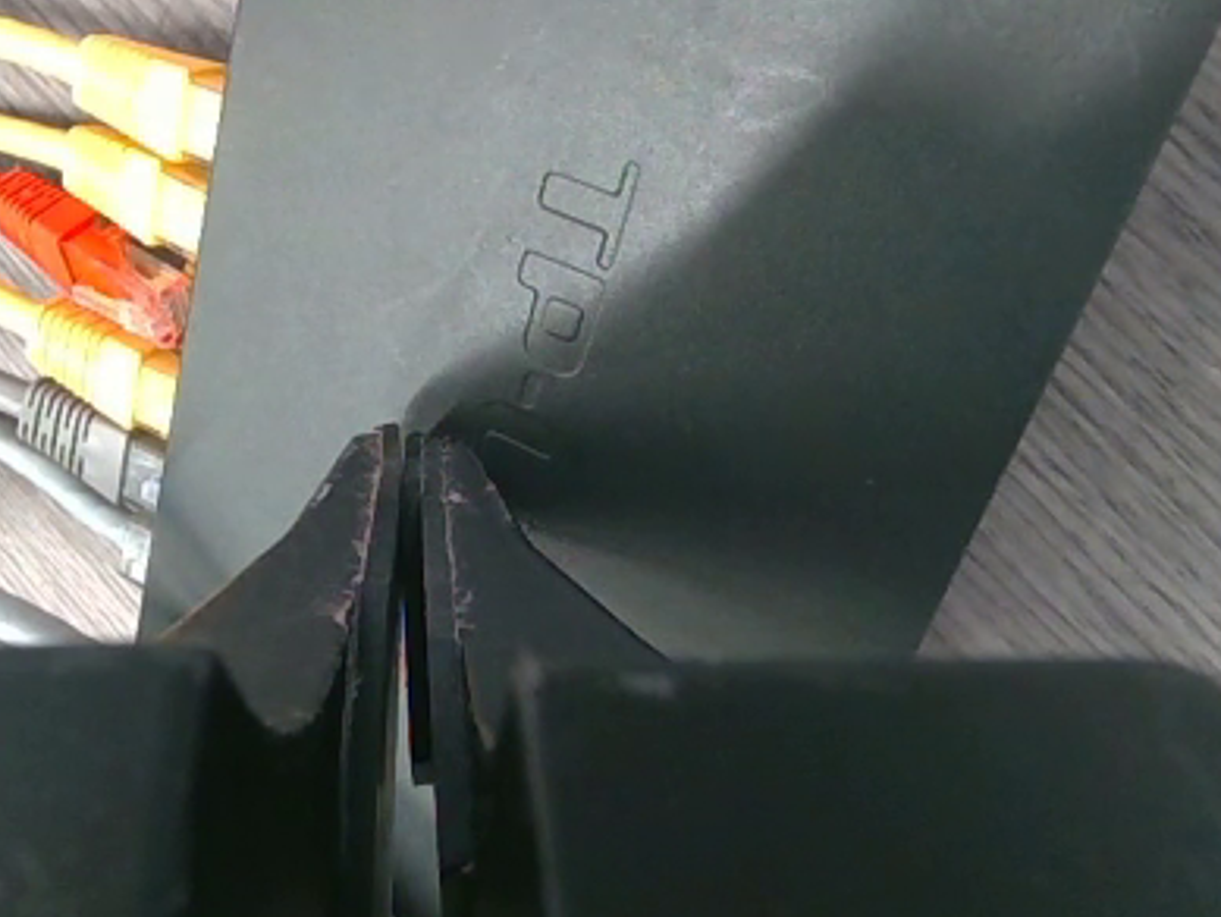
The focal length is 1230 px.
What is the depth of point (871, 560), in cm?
12.8
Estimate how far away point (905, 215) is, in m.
0.12
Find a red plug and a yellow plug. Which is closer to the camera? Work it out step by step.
Red plug: at (51, 227), depth ≈ 18.8 cm
Yellow plug: at (158, 95), depth ≈ 16.7 cm
Comparison: 16.7 < 18.8
Closer: yellow plug
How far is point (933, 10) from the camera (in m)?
0.11
